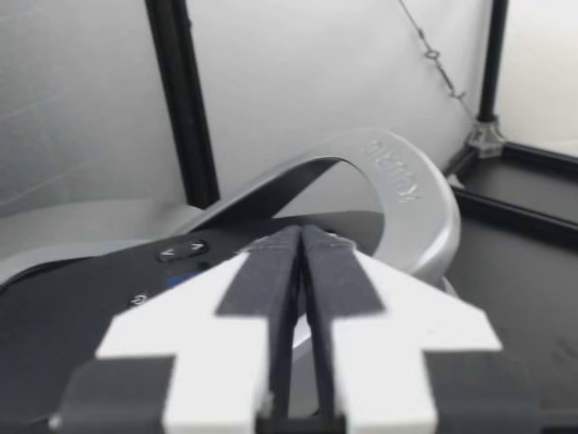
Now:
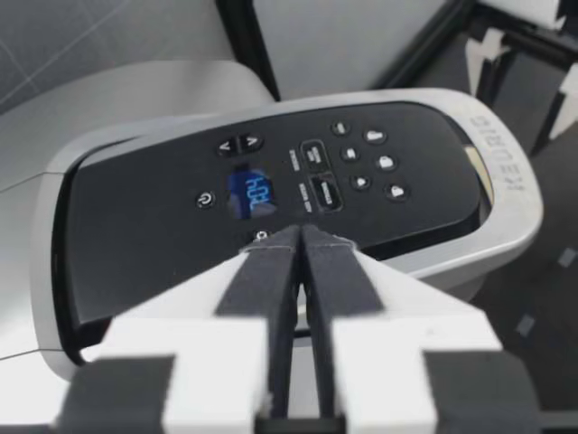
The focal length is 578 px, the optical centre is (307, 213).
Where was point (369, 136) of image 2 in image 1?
hidden
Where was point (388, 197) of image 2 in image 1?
hidden
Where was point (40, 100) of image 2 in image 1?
out of view
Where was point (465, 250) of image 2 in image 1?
hidden
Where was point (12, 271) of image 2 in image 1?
out of view
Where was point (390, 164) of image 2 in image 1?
hidden
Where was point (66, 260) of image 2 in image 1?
out of view
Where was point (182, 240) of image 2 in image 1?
hidden
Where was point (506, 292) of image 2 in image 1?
out of view
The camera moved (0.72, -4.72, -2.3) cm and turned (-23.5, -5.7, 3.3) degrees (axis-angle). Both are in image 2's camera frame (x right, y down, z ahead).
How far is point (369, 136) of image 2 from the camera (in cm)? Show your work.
In image 1: hidden, so can't triangulate
Depth ≈ 25.3 cm
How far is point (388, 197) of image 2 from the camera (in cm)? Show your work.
In image 1: hidden, so can't triangulate
Depth ≈ 23.6 cm
